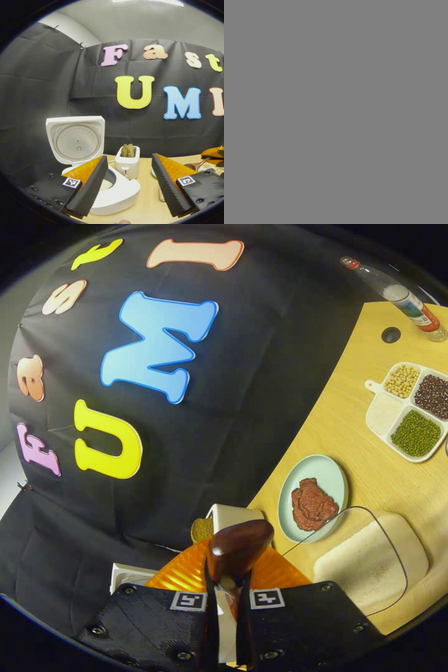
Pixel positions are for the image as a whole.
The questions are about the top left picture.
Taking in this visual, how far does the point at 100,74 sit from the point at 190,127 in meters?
1.060

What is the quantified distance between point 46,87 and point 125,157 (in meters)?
0.923

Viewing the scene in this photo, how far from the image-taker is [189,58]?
633 mm

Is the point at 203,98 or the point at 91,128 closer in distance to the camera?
the point at 91,128

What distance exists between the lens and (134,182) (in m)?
0.262

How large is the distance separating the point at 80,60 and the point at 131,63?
27.25 inches

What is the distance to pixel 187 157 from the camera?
0.600 metres

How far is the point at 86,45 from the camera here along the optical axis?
1196 mm

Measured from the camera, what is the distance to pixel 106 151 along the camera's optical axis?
3.085 feet

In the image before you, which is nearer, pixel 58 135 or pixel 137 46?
pixel 58 135

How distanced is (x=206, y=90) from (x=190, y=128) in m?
0.452

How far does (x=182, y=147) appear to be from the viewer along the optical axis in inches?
26.93

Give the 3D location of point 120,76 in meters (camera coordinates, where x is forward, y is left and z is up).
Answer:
(0.907, -0.070, 0.397)

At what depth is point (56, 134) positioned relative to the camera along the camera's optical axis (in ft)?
1.149

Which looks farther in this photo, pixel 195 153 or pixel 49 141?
pixel 195 153

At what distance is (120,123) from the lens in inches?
34.88

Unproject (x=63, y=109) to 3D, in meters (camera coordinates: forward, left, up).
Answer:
(0.960, 0.516, 0.029)
